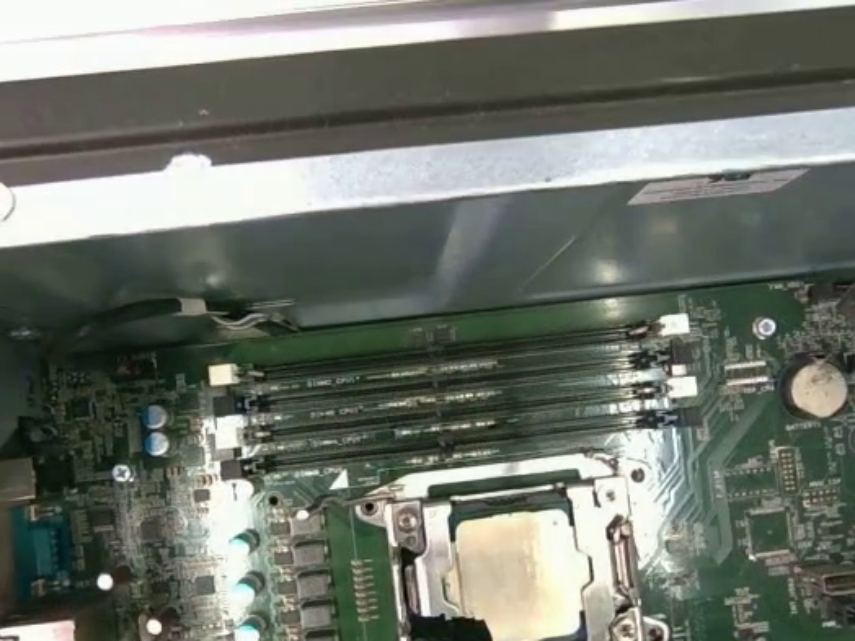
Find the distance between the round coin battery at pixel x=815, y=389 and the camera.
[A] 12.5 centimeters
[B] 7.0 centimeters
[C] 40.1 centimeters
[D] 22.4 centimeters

D

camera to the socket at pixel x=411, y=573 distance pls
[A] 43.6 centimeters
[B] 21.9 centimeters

B

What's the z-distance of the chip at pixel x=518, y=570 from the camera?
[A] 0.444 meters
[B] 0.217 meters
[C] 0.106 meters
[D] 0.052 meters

B

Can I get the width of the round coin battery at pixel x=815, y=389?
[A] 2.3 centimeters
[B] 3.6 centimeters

A

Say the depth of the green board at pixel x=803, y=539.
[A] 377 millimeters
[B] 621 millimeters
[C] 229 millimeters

C

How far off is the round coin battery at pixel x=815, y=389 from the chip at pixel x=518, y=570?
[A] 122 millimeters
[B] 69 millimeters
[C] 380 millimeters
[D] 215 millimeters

A

